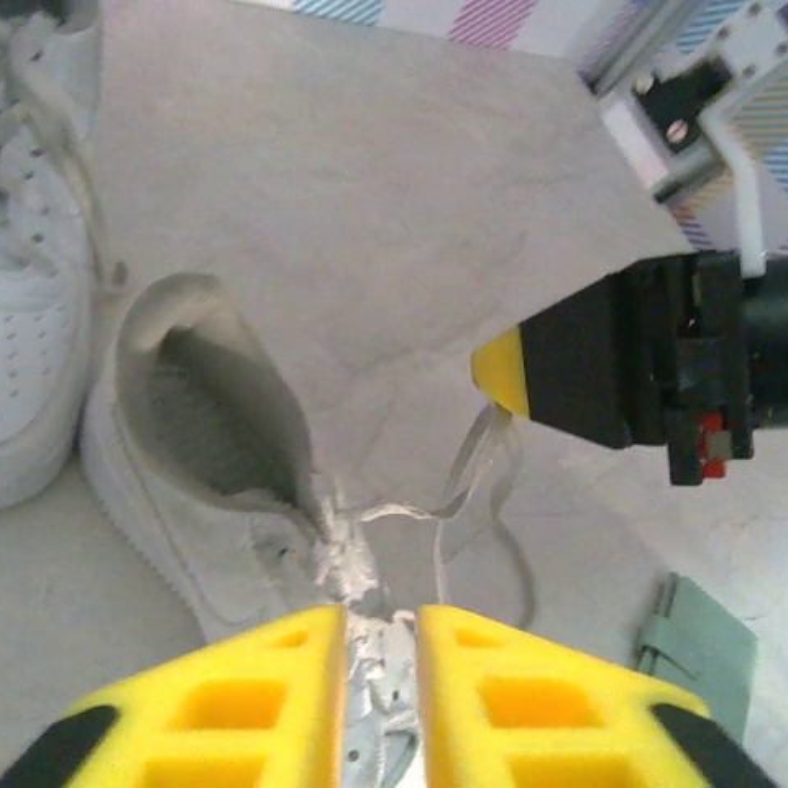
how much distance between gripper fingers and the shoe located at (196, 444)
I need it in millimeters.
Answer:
Approx. 211 mm
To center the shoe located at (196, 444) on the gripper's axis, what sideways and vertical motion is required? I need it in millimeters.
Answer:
Left by 81 mm; down by 73 mm
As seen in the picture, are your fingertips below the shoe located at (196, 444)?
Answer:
Yes
